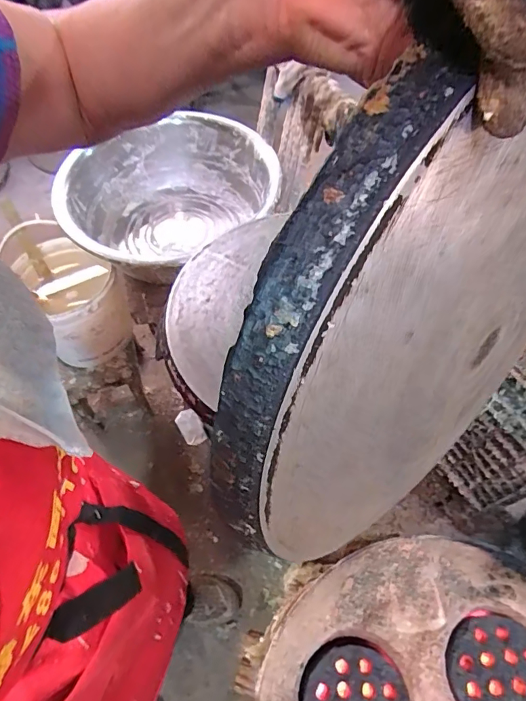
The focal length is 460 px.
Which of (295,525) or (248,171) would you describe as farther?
(248,171)

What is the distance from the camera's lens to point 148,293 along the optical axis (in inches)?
42.69

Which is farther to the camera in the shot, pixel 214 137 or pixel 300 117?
pixel 214 137

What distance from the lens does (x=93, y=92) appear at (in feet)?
1.084

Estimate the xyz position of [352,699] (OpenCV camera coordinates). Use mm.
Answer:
(86, 337, 446)

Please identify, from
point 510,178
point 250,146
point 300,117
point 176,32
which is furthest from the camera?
point 250,146

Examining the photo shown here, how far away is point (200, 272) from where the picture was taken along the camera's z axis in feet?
2.245

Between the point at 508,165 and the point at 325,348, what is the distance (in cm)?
11.5

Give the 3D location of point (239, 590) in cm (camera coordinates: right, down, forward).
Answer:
(-6.5, 66.7, 128.1)

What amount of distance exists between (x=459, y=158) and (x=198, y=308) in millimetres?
499

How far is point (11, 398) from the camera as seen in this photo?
0.224 m

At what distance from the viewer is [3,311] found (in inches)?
9.13

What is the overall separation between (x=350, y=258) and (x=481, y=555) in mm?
471

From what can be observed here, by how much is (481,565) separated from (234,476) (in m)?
0.422

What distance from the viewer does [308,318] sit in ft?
0.558

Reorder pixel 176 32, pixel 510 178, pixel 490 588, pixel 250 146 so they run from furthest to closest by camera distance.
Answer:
pixel 250 146
pixel 490 588
pixel 176 32
pixel 510 178

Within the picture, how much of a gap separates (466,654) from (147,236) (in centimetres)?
110.3

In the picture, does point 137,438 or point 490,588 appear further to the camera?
point 137,438

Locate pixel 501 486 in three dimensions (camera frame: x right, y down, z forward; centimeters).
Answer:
(49.4, 28.2, 95.7)

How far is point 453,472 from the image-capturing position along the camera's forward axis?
43.10 inches

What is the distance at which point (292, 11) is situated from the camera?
20.6cm

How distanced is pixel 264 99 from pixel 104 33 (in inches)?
37.45

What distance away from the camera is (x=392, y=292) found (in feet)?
0.626
